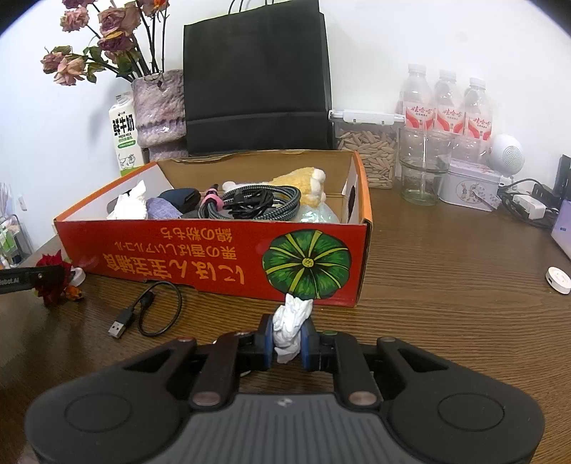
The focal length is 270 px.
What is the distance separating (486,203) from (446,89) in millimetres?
214

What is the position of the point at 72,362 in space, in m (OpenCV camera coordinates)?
(-0.169, 0.083, 0.147)

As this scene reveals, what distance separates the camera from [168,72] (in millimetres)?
366

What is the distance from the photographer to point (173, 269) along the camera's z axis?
0.204m

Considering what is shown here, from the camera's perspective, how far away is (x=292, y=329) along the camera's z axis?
0.125 m

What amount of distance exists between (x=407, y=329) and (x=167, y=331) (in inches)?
6.90

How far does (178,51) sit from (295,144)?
0.375m

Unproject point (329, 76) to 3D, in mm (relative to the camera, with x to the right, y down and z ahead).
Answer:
(75, -312, 377)

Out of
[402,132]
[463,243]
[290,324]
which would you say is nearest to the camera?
[290,324]

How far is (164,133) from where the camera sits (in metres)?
0.421

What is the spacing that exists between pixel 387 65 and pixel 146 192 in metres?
0.473

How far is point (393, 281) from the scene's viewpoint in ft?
0.703

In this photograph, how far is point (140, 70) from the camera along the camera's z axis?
36.0 cm

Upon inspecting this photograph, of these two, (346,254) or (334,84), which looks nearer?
(346,254)

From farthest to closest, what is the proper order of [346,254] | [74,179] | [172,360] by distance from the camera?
[74,179] > [346,254] > [172,360]

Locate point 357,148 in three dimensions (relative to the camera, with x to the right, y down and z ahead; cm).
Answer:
(10.9, -16.9, 37.4)

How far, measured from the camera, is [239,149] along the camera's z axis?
421 mm

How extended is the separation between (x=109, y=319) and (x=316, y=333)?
18.7cm

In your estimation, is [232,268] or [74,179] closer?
[232,268]

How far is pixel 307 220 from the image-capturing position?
20.7 centimetres

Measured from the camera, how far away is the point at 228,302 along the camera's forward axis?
0.668ft

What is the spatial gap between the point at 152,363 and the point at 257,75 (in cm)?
42.2
